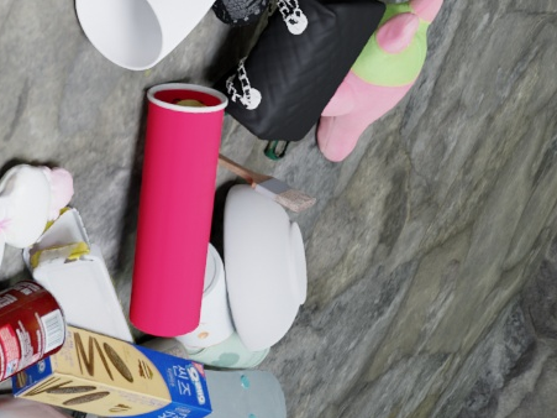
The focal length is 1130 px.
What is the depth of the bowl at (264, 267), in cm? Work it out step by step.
Edges: (257, 186), (272, 346)
Real size across the line of sight ≈ 17.0 cm
Size in pixels = √((272 − 257)² + (346 − 186)²) = 161 px
Distance = focal length × real size ÷ size in pixels = 1130 × 17.0 ÷ 161 = 119.3 cm
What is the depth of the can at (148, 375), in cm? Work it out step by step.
Edges: (84, 370), (200, 398)
Real size across the line of sight ≈ 12.4 cm
Size in pixels = √((200 − 84)² + (398 − 370)²) = 119 px
Distance = focal length × real size ÷ size in pixels = 1130 × 12.4 ÷ 119 = 117.7 cm
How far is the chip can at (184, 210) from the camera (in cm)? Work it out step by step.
Edges: (187, 84), (168, 337)
Real size across the line of sight ≈ 22.8 cm
Size in pixels = √((187 − 168)² + (337 − 84)²) = 254 px
Distance = focal length × real size ÷ size in pixels = 1130 × 22.8 ÷ 254 = 101.4 cm
